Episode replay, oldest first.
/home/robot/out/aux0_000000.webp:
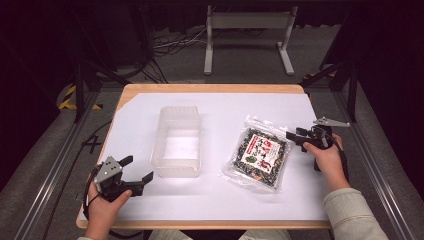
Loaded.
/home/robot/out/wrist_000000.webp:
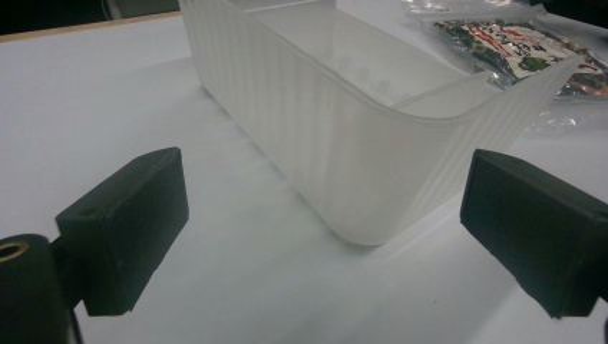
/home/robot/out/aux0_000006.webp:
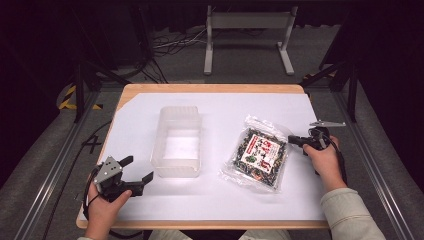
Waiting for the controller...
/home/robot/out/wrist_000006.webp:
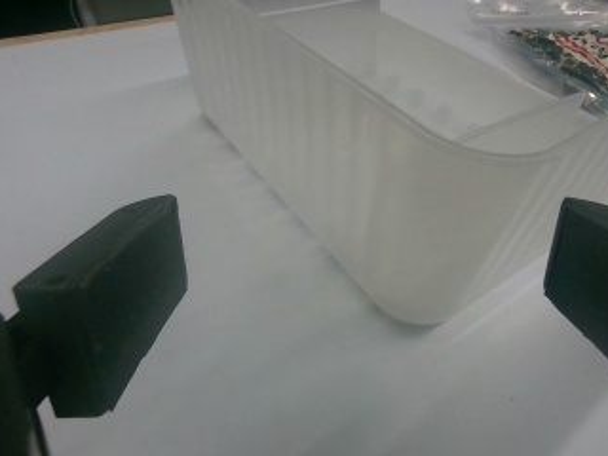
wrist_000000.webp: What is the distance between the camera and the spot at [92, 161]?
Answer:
7.9 inches.
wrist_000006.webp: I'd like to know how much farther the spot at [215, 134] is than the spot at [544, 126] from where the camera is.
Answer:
3.3 inches.
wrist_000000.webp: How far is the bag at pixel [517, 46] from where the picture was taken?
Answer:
13.3 inches.
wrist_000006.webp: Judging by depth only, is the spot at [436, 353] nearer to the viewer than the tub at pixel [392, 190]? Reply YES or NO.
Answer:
NO.
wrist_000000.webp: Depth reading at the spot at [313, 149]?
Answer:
5.8 inches.
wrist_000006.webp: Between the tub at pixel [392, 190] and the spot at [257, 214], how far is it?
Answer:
4.1 inches.
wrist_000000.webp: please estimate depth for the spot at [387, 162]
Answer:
4.4 inches.
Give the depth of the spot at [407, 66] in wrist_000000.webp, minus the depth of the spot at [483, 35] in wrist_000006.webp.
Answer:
-6.7 inches.
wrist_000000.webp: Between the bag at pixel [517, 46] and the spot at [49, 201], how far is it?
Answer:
17.4 inches.
